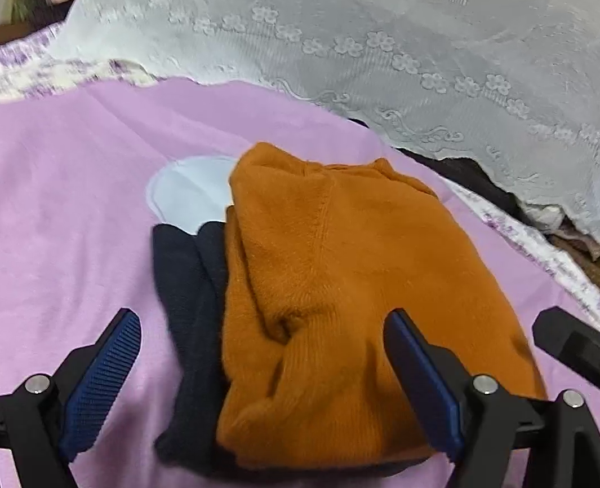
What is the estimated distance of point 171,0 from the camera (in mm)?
516

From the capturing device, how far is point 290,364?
114mm

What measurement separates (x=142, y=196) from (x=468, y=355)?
270 mm

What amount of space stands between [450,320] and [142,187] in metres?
0.267

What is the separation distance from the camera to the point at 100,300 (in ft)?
0.624

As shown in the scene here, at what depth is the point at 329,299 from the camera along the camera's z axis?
0.429 feet

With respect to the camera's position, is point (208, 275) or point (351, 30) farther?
point (351, 30)

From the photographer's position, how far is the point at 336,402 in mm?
112

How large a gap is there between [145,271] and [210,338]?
0.264 feet

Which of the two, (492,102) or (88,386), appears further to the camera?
(492,102)

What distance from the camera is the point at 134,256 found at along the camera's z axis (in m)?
0.227

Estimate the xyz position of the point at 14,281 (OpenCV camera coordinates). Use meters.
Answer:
(-0.183, 0.029, 0.167)

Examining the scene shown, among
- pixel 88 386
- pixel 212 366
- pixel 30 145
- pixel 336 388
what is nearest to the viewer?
pixel 88 386

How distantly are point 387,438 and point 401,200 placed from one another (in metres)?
0.129

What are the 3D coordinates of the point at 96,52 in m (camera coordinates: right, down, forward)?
(-0.389, -0.369, 0.507)

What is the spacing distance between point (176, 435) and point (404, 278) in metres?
0.128

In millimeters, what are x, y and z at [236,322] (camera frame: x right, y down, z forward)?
(-25, 31, 133)

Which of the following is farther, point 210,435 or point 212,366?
point 212,366

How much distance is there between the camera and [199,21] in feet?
1.779

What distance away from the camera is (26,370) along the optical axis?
0.442ft

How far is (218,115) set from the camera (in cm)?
45.3

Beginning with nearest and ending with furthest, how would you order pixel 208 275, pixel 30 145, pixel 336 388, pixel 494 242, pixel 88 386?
pixel 88 386 < pixel 336 388 < pixel 208 275 < pixel 30 145 < pixel 494 242

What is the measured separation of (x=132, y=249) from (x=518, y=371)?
0.253 m
